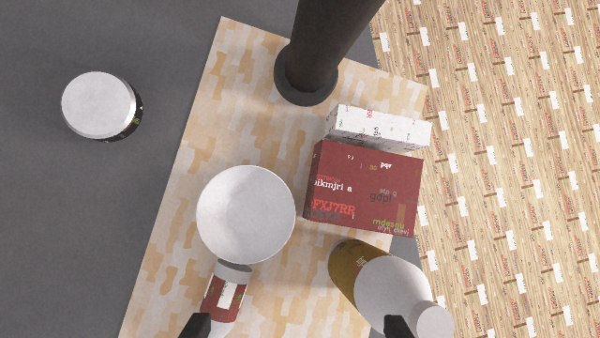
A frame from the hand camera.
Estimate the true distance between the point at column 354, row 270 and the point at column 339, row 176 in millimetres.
118 mm
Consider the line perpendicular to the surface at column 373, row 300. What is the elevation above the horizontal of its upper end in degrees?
27°
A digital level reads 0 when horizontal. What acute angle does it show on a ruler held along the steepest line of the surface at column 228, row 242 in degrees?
43°
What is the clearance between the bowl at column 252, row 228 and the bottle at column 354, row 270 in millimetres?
64 mm
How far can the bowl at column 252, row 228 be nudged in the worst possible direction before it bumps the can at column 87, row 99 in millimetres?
121 mm
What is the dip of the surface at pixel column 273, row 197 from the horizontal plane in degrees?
37°
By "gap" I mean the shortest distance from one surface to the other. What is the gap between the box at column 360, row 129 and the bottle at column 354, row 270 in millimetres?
132 mm
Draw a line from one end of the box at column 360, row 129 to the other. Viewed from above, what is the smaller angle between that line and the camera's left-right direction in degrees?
9°
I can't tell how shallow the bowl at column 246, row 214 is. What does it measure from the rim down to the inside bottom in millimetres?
38 mm
